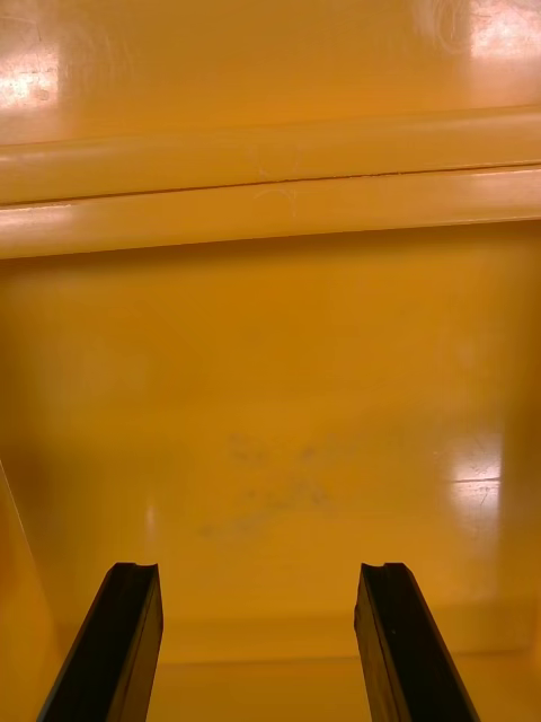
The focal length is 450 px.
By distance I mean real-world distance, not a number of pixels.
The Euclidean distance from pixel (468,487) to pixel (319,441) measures 8.8 cm.
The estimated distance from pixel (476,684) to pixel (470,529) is 11.2 cm.
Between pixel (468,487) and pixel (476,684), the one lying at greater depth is pixel (476,684).
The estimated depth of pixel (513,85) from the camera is 17.5 cm.
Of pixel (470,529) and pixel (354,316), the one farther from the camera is pixel (470,529).
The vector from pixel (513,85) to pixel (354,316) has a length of 11.1 cm.
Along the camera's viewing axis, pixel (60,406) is 22.3 cm out.
